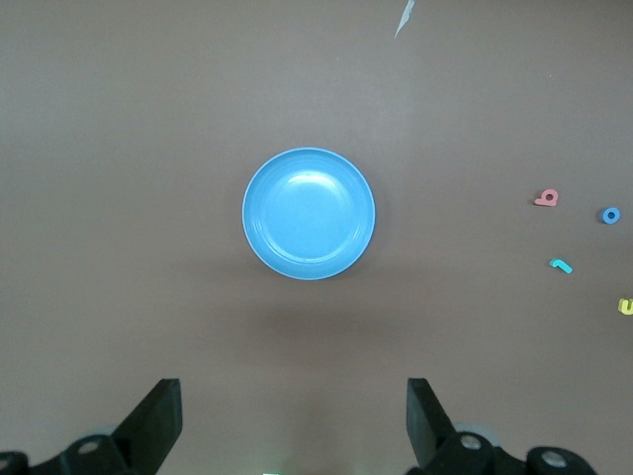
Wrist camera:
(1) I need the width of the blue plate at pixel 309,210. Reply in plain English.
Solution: Just about 19.7 centimeters.
